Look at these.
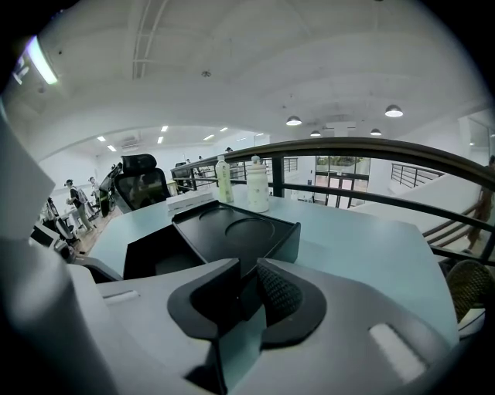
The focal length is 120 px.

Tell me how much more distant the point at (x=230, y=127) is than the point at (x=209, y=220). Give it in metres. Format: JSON {"estimate_m": 3.28}
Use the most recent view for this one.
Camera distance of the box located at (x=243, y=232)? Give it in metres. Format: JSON {"estimate_m": 0.20}
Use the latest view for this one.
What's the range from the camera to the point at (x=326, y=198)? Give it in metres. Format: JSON {"estimate_m": 6.26}
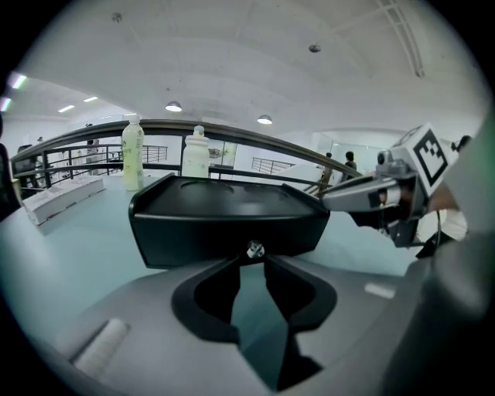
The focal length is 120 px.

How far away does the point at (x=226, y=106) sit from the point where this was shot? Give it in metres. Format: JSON {"estimate_m": 4.46}
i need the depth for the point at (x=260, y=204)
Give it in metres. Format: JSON {"estimate_m": 0.16}
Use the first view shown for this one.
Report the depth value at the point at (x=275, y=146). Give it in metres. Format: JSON {"estimate_m": 0.59}
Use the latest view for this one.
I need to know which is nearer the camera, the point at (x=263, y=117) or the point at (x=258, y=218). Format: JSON {"estimate": "point at (x=258, y=218)"}
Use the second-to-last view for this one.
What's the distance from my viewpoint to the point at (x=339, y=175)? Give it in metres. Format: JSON {"estimate_m": 5.85}
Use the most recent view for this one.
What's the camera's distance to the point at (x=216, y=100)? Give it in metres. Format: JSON {"estimate_m": 4.06}
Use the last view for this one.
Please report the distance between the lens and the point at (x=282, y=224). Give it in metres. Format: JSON {"estimate_m": 0.13}
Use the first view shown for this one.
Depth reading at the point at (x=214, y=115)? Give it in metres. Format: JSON {"estimate_m": 2.98}
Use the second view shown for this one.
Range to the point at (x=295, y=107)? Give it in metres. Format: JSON {"estimate_m": 3.73}
